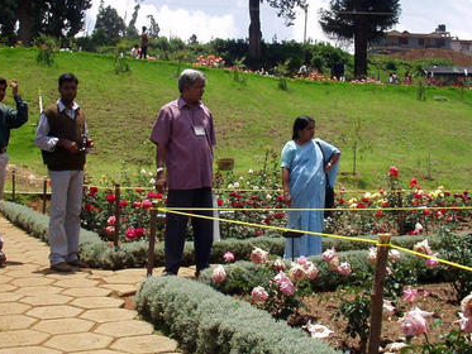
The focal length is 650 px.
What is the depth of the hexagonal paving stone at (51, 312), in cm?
388.9
